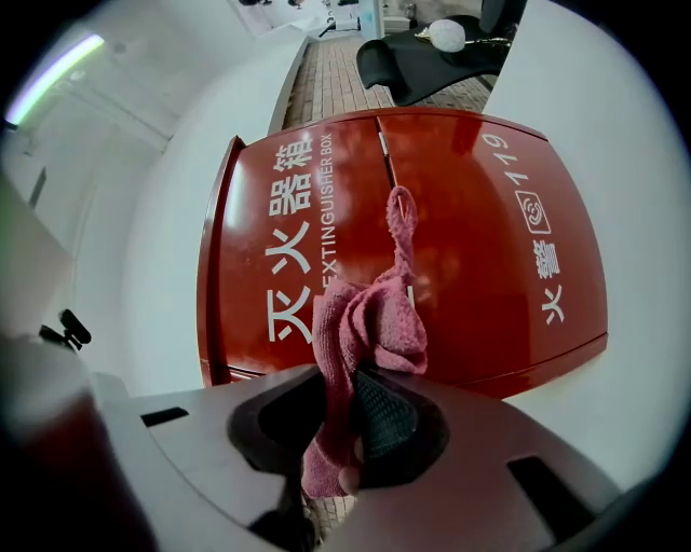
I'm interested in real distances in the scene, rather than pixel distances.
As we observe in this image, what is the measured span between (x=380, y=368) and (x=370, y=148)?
193mm

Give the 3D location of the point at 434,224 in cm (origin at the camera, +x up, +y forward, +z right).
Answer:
(4.5, 11.5, 7.2)

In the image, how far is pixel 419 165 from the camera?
0.124 m

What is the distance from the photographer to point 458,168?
0.116 meters

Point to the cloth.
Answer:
(371, 314)

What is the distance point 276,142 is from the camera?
0.159m

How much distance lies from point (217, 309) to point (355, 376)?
15.0 cm

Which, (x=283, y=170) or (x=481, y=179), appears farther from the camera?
(x=283, y=170)

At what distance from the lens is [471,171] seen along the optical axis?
0.370 feet

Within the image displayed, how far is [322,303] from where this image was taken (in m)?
0.098

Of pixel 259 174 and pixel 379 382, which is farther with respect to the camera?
pixel 259 174

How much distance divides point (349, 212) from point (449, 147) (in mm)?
130

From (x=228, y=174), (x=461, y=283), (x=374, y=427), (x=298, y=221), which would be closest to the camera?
(x=374, y=427)

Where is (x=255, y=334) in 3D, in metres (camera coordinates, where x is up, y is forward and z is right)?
(-0.048, 0.132, -0.079)

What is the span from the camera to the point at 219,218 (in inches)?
6.12

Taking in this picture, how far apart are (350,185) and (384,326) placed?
0.398 ft

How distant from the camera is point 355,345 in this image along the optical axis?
9.4cm

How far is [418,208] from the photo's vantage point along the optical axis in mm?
119
